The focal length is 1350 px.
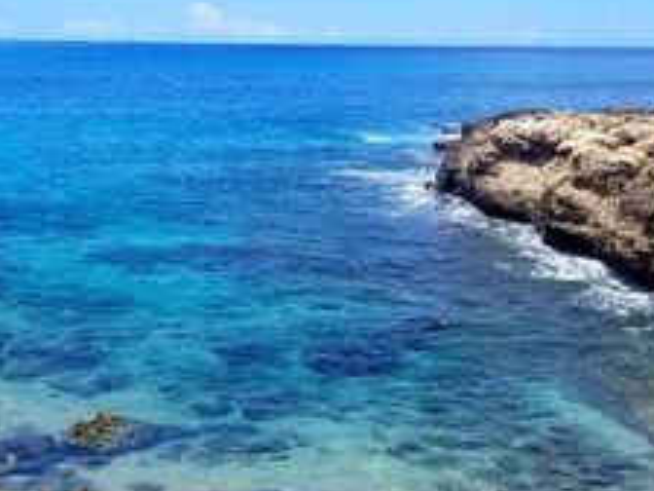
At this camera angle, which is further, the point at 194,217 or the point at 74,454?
the point at 194,217

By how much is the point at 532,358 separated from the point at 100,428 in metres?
12.6

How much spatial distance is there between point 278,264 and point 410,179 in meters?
27.1

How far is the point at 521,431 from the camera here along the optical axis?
30303 millimetres

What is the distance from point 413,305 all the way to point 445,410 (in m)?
11.1

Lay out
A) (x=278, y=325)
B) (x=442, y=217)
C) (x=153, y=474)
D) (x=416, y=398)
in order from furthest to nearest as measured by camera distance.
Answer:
(x=442, y=217) → (x=278, y=325) → (x=416, y=398) → (x=153, y=474)

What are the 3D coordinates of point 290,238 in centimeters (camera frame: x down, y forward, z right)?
(-29, 5461, -148)

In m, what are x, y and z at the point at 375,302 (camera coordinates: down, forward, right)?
(1.82, 43.12, 1.54)

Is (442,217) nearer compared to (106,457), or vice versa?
(106,457)

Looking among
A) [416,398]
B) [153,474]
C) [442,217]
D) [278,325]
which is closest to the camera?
[153,474]

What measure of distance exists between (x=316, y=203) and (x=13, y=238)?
1626 centimetres

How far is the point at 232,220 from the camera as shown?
59.4 m

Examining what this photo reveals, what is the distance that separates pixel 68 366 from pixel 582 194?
986 inches

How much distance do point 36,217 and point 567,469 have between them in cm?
3711

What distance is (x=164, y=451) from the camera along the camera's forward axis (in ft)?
93.4

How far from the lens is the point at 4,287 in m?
44.3

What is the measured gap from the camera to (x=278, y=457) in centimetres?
2825

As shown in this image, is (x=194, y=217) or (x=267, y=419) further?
(x=194, y=217)

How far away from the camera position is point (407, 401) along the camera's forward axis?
32317 millimetres

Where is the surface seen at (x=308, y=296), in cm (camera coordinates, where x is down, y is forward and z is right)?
(166, 4378, -62)

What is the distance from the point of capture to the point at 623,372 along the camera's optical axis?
115ft

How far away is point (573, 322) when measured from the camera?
132 feet

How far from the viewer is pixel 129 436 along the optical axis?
2931 cm
